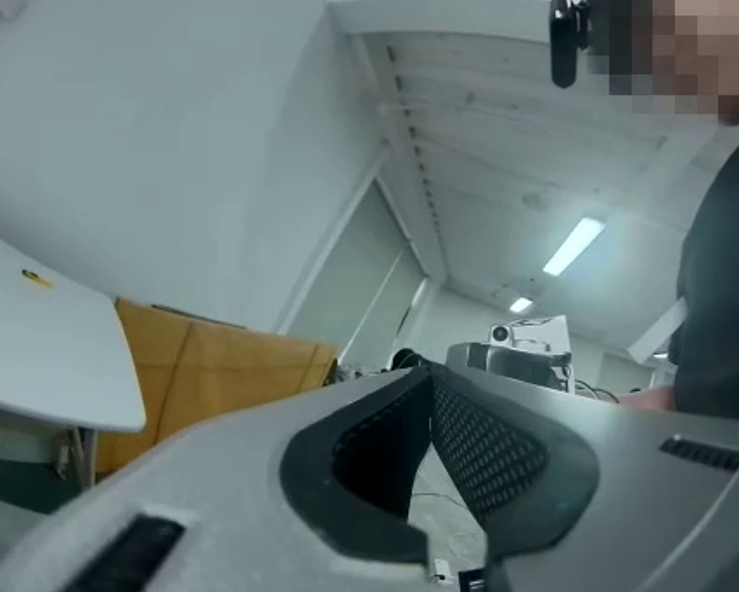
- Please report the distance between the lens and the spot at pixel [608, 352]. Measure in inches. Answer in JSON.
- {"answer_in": 156.3}
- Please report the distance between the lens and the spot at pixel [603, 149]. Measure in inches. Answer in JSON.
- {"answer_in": 43.4}
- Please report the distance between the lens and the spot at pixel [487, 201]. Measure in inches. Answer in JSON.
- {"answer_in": 91.1}
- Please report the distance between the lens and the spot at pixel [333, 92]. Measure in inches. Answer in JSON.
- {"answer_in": 53.0}
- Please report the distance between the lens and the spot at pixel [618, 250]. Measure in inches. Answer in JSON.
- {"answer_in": 72.5}
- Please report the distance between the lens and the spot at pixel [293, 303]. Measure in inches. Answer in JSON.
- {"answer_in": 78.0}
